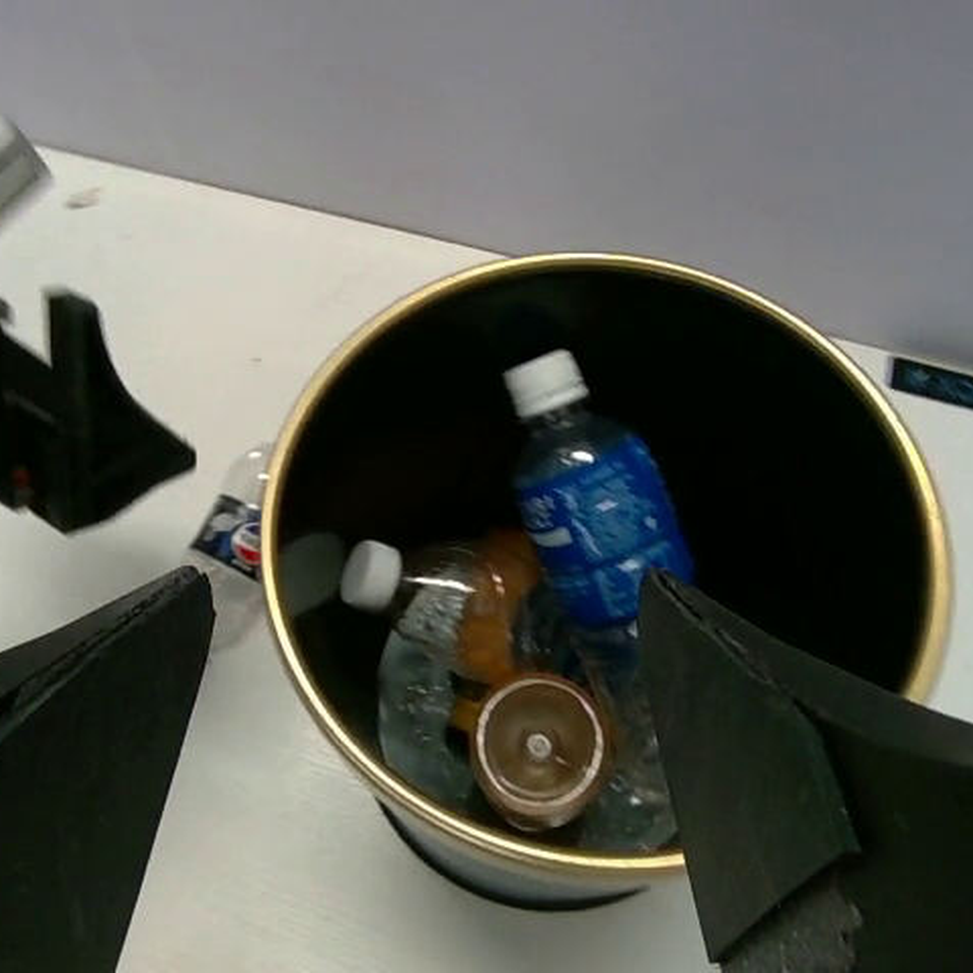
Measured from the fingertips, the bin at [795, 475] is 221 mm away.
The blue label at [603, 521] is positioned to the gripper's right.
The approach-axis offset between the TCP and the blue label at [603, 521] is 117 mm.
